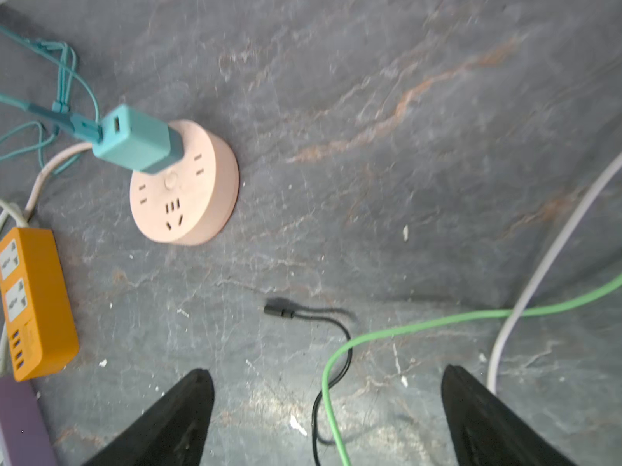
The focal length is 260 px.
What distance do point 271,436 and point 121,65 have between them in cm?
41.5

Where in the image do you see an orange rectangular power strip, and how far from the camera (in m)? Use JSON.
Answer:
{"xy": [34, 298], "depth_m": 0.294}

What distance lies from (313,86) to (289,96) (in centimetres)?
2.3

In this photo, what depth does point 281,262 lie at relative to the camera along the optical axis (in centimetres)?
21.1

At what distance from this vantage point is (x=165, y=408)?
7.5cm

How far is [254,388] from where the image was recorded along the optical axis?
0.207 m

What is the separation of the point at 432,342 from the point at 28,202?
502 mm

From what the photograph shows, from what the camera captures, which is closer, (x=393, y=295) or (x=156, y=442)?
(x=156, y=442)

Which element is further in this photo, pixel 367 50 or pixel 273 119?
pixel 273 119

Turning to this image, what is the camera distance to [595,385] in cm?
12.7

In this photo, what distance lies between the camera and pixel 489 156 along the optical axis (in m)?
0.158

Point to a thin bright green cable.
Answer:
(487, 315)

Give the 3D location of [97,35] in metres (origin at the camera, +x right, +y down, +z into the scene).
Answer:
(-0.284, -0.247, 0.365)

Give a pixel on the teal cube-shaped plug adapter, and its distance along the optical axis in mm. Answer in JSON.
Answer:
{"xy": [135, 138], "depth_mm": 193}

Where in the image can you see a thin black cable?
[327, 319]

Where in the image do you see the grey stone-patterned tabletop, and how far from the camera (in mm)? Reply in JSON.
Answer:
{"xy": [427, 101], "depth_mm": 178}

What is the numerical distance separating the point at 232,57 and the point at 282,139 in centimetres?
10.7

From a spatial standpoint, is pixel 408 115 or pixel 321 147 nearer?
pixel 408 115

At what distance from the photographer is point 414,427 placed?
159 millimetres

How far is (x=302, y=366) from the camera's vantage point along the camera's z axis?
0.194 meters

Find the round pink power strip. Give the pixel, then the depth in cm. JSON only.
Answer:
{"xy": [191, 202], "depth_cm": 21.7}

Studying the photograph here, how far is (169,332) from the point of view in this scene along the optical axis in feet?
0.820

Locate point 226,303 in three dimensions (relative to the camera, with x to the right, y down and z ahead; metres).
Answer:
(-0.071, 0.056, 0.227)
